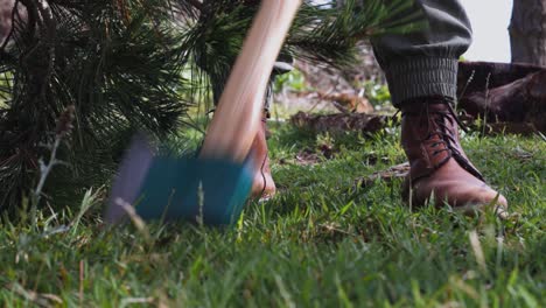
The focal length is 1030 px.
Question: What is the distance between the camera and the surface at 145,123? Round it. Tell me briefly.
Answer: The surface at 145,123 appears at a camera distance of 5ft.

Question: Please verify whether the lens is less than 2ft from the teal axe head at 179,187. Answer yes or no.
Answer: No

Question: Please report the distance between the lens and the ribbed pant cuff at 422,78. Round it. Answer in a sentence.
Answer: From the look of it, the ribbed pant cuff at 422,78 is 5ft from the camera.

